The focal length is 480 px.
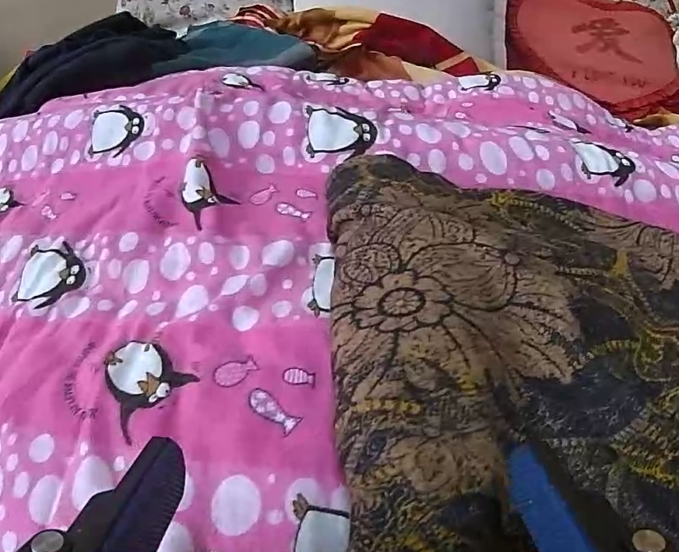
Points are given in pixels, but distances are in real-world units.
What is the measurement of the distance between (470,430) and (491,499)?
23 millimetres

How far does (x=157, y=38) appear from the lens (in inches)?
23.76

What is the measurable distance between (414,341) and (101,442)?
0.131 metres

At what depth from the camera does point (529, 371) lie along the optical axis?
16.6 centimetres

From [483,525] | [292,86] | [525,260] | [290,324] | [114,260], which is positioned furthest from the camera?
[292,86]

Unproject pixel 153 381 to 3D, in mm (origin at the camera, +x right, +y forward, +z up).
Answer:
(-82, 195, -45)

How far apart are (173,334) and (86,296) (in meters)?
0.070

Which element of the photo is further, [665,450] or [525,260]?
[525,260]

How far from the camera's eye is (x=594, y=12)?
0.726 m

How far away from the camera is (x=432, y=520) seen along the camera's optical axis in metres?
0.115

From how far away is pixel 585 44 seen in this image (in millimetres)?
709

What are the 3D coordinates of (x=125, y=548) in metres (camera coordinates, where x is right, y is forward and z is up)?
(-0.041, 0.073, -0.051)

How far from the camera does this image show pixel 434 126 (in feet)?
1.051

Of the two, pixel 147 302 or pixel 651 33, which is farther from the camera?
pixel 651 33

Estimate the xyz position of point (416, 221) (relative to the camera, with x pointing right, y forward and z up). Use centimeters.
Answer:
(3.2, 19.6, 2.3)

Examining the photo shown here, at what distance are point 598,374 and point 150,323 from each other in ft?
0.666

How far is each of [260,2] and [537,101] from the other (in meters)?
0.593

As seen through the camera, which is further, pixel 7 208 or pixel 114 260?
pixel 7 208

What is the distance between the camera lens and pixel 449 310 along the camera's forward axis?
0.541 feet

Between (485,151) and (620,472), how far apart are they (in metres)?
0.228

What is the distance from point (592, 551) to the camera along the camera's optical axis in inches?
2.48

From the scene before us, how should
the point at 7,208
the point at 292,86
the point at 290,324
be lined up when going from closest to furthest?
the point at 290,324 < the point at 7,208 < the point at 292,86

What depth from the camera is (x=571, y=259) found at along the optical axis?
0.637 ft
